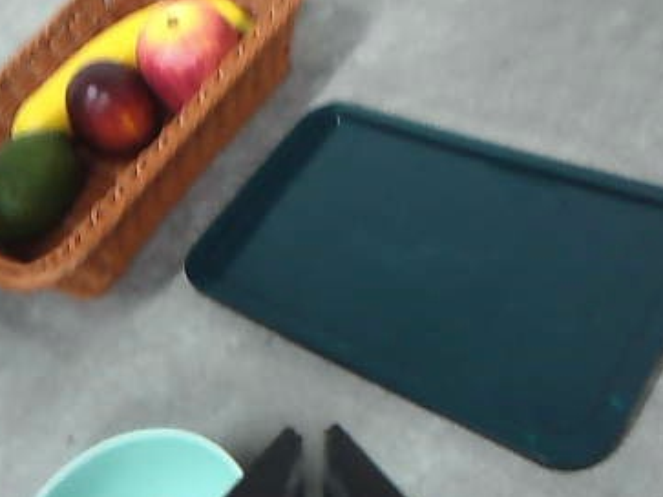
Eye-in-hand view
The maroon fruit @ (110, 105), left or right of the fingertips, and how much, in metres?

The off-center distance of the maroon fruit @ (110, 105) from the gripper centerline is 0.128 m left.

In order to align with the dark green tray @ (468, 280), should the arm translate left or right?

Relative to the gripper, the dark green tray @ (468, 280) is on the right.

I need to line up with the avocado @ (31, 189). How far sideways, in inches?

The lateral move that lines the hand up with the avocado @ (31, 189) is 6.7 in left.

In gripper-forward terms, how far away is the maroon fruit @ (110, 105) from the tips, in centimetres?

The remaining forward travel before the fingers are even with the maroon fruit @ (110, 105) is 42.7 cm.

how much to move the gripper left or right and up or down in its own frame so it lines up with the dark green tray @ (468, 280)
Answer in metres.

The sideways and vertical offset from the gripper's axis to the dark green tray @ (468, 280) is 0.084 m right and 0.096 m down.

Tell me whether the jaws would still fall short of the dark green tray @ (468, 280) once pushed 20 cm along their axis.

Yes.

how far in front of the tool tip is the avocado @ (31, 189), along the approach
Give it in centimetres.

Only counting the approach direction, the avocado @ (31, 189) is forward of the fingertip plane by 38.7 cm.

